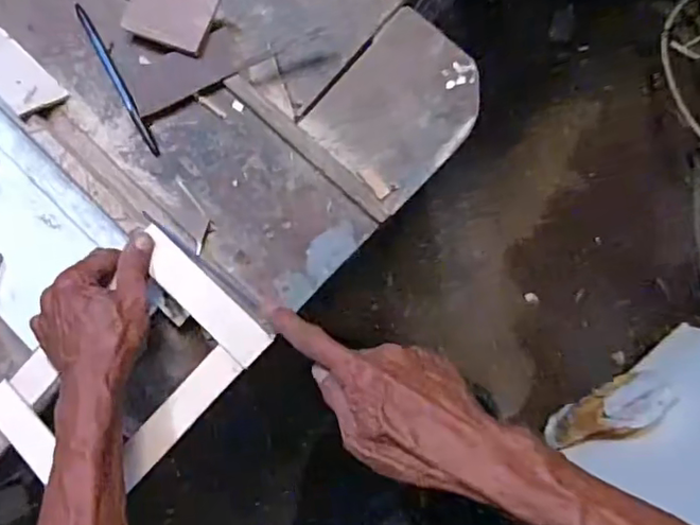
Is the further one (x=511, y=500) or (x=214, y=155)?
(x=214, y=155)

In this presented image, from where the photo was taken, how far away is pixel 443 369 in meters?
0.405

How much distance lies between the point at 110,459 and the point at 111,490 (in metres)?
0.021

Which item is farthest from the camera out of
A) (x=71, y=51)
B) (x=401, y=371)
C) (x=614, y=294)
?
(x=614, y=294)

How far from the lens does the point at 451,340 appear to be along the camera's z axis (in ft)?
4.096

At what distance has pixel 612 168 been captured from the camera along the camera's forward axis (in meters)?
1.215

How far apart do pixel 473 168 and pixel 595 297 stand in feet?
1.056

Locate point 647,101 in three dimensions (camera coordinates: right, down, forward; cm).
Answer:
(49.1, -27.4, 118.3)

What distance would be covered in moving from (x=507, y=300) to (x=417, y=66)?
0.812 m

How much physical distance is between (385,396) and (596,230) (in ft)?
3.126

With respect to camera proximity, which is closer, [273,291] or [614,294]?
[273,291]

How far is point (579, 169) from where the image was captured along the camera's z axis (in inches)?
48.20

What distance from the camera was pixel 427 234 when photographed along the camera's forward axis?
4.170ft

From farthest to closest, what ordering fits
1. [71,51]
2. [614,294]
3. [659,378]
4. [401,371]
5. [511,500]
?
[614,294] → [659,378] → [71,51] → [401,371] → [511,500]

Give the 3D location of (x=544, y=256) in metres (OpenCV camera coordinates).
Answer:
(0.348, -0.010, 1.241)

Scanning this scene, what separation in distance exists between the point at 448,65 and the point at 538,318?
0.818m

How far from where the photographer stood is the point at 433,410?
37.6 centimetres

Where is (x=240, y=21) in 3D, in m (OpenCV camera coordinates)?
(-0.095, -0.203, 0.516)

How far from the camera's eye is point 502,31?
118.4 centimetres

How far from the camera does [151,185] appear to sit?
498 millimetres

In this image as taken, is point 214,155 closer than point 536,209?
Yes

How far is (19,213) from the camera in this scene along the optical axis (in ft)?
1.672

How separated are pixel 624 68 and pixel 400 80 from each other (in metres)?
0.816
